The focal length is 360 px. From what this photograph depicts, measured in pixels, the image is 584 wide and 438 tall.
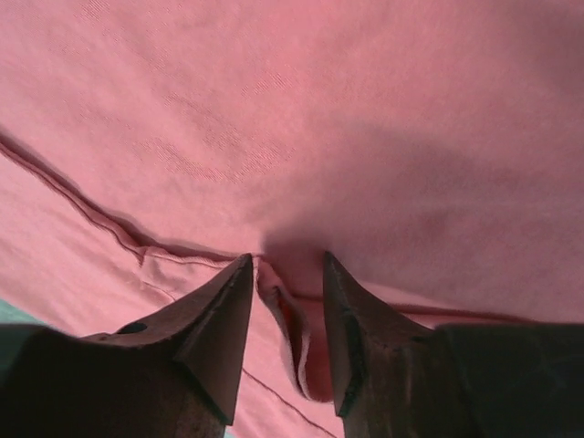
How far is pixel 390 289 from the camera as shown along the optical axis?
5.93 inches

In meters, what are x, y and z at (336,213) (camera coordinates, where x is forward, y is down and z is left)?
(0.139, -0.002, -0.014)

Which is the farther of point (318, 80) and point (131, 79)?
point (131, 79)

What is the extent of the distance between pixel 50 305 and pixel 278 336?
16.3cm

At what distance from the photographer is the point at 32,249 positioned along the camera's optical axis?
216 mm

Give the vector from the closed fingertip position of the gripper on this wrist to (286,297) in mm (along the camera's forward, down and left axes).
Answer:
(8, 16, 1)

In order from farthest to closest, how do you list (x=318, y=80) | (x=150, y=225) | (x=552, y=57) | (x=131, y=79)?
(x=150, y=225) > (x=131, y=79) > (x=318, y=80) > (x=552, y=57)

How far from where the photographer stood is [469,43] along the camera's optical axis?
0.318ft

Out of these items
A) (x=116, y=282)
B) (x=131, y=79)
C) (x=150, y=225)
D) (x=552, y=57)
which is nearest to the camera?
(x=552, y=57)

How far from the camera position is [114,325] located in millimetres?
223

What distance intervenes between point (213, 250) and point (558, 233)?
5.42 inches

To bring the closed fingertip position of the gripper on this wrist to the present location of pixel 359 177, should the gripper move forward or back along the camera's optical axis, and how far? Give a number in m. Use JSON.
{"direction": "back", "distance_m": 0.021}

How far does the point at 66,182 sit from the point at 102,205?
0.073 feet

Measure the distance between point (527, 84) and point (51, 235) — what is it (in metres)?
0.235

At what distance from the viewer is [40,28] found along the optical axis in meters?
0.137

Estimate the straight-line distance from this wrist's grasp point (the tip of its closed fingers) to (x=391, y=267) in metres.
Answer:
0.042

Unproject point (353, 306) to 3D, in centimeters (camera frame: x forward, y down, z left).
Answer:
(9.0, 2.2, -1.4)

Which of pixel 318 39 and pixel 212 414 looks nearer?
pixel 212 414

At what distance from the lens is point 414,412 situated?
0.039m

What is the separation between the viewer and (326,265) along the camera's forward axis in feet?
0.431

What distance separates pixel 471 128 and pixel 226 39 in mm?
83

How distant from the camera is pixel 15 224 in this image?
0.210m

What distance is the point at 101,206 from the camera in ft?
0.588

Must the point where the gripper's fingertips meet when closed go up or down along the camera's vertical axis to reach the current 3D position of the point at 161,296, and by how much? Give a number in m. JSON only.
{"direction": "down", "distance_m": 0.024}

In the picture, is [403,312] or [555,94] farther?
[403,312]

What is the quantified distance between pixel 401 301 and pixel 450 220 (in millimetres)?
44

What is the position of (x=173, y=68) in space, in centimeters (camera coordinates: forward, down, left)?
(12.8, -5.3, 4.5)
